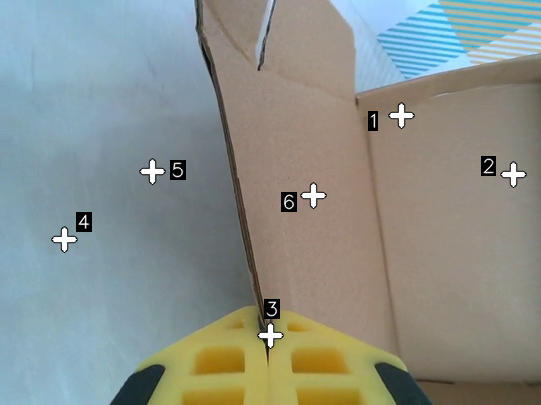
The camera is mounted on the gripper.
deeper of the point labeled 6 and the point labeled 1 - The point labeled 1.
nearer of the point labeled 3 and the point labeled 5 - The point labeled 3.
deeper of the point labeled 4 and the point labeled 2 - The point labeled 2.
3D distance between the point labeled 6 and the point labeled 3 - 10.4 cm.
